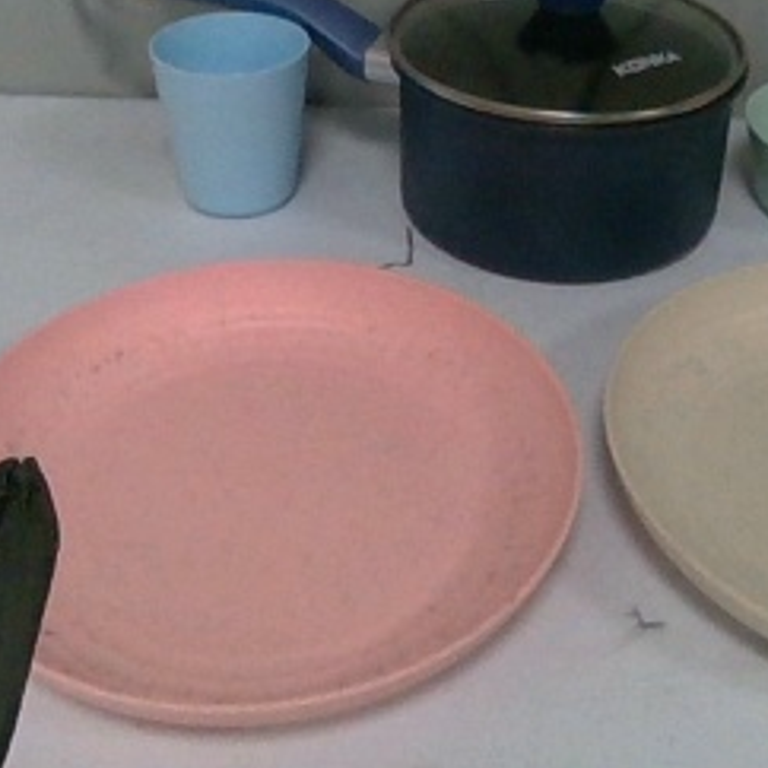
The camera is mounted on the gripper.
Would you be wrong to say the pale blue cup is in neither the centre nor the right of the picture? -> No
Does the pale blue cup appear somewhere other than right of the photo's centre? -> Yes
